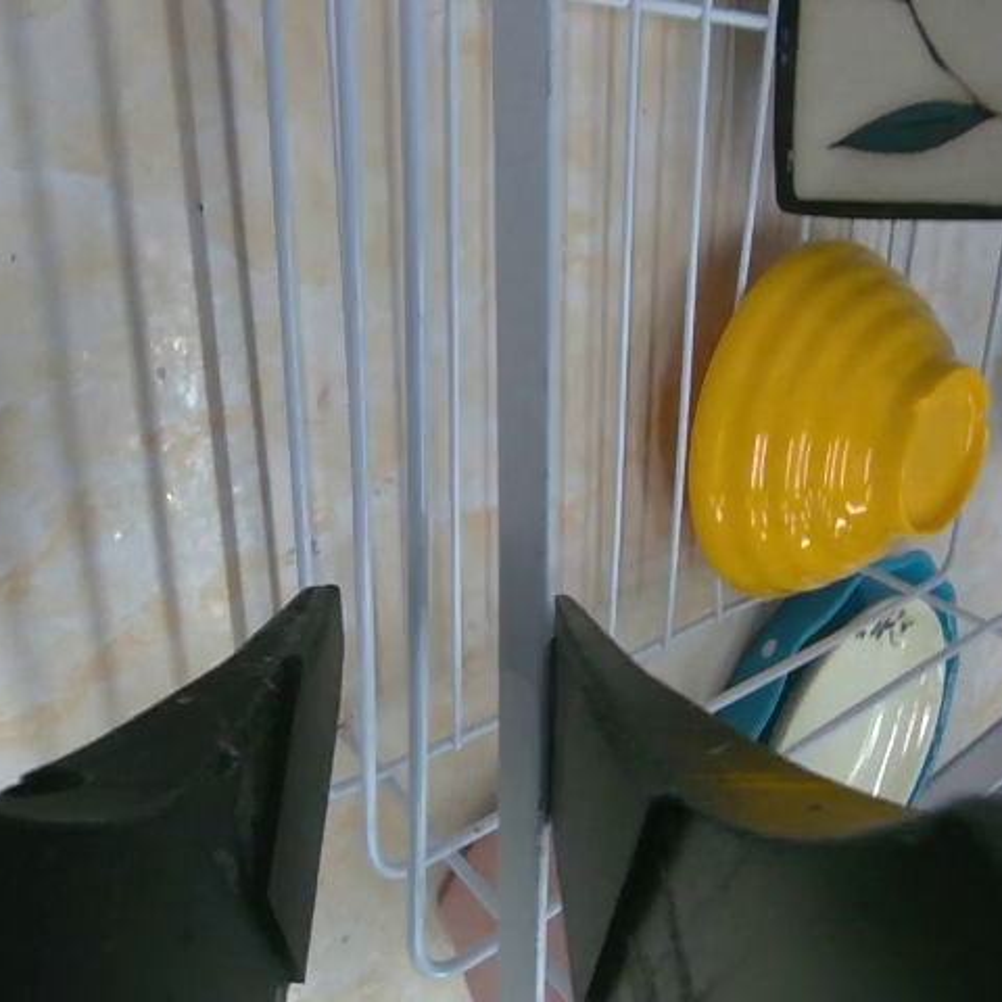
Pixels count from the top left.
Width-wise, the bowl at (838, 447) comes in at 3.7 inches.
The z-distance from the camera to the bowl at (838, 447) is 10.4 inches.
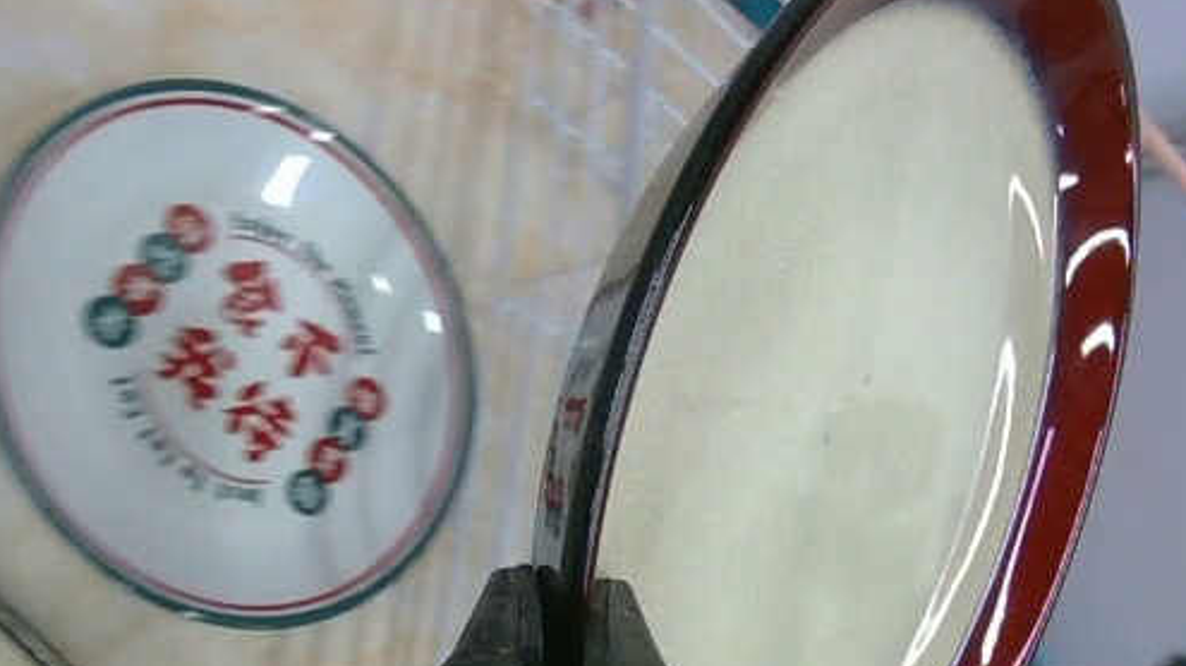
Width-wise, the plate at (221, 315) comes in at 8.2 inches.
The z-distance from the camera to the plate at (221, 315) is 15.4 inches.
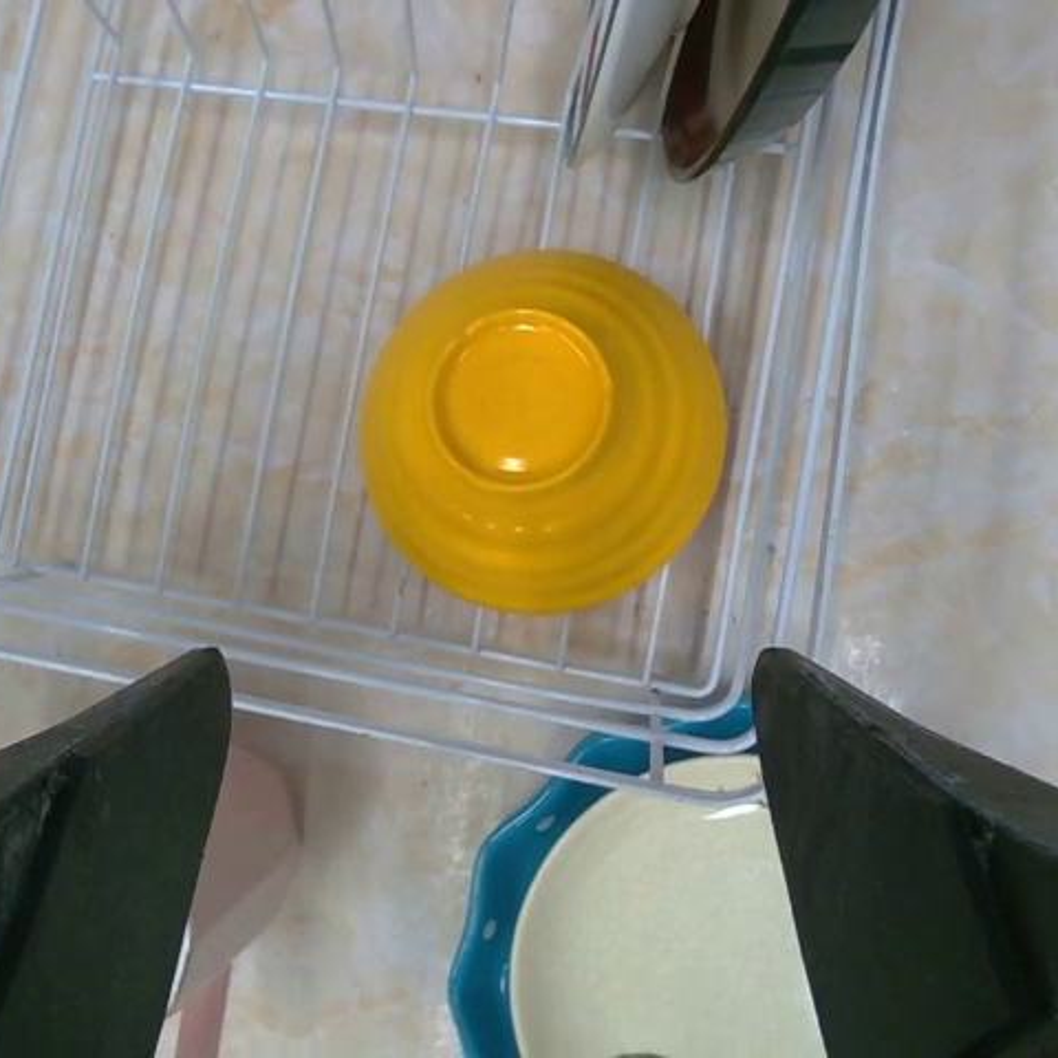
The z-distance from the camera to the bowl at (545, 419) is 11.2 inches.
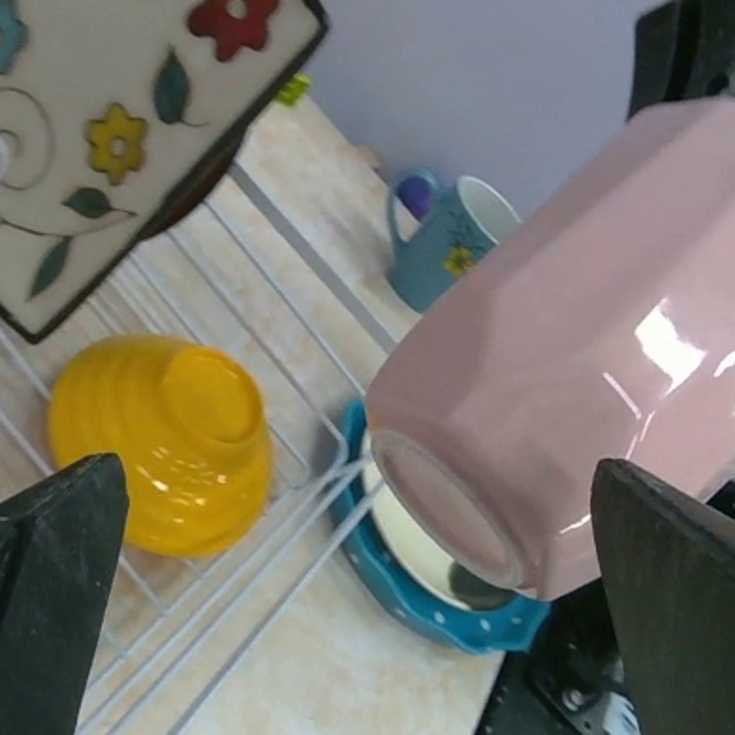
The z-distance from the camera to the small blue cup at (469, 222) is 25.1 inches.
